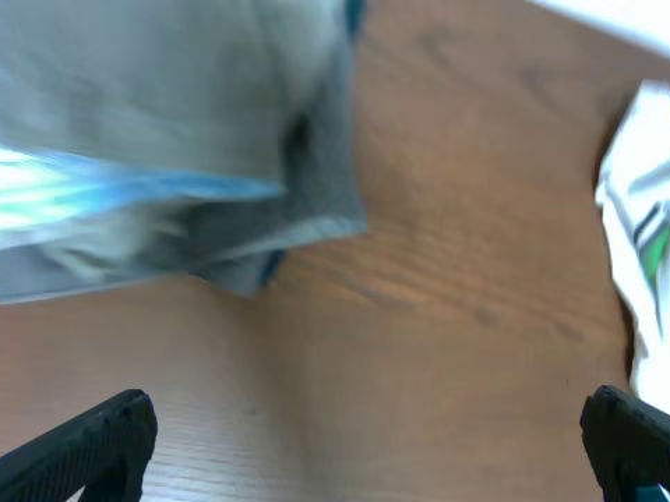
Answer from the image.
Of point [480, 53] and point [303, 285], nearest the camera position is point [303, 285].
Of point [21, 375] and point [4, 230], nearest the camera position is point [4, 230].
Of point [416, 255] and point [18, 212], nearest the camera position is point [18, 212].
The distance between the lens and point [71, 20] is two hundred thirty-nine millimetres.
